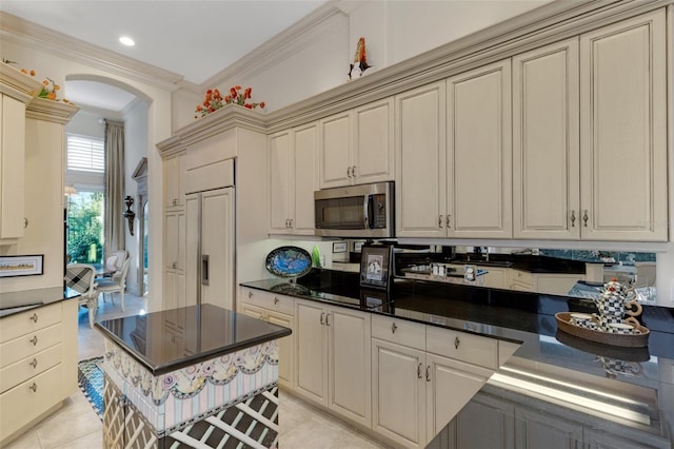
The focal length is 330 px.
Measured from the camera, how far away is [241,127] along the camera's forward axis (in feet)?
10.7

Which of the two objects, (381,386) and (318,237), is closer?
(381,386)

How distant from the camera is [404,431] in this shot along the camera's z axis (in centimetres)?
206

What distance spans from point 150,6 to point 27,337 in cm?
304

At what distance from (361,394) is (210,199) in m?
2.43

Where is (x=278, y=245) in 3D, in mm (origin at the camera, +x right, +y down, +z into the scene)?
(-627, 220, 3590)

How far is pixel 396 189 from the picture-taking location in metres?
2.48

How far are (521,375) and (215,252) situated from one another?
2971 mm

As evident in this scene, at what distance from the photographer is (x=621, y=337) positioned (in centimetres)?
152

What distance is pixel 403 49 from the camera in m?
2.77

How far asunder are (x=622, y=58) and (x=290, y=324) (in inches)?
106

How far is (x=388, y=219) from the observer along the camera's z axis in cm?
248

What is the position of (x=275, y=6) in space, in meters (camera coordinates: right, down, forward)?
(-0.59, -2.08, 3.20)

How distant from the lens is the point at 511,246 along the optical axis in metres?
1.99

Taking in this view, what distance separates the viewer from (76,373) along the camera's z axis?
279 centimetres

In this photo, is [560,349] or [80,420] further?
[80,420]

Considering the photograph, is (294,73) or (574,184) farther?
(294,73)

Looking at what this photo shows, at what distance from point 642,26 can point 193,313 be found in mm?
2752

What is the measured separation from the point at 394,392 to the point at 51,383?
2.60 m

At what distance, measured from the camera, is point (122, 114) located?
24.0 feet

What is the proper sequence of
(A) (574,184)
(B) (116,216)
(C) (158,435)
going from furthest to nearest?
(B) (116,216) → (A) (574,184) → (C) (158,435)

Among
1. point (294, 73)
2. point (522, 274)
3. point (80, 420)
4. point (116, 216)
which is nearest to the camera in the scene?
point (522, 274)

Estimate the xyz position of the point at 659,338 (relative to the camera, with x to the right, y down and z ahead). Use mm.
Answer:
(1571, 556, 1629)
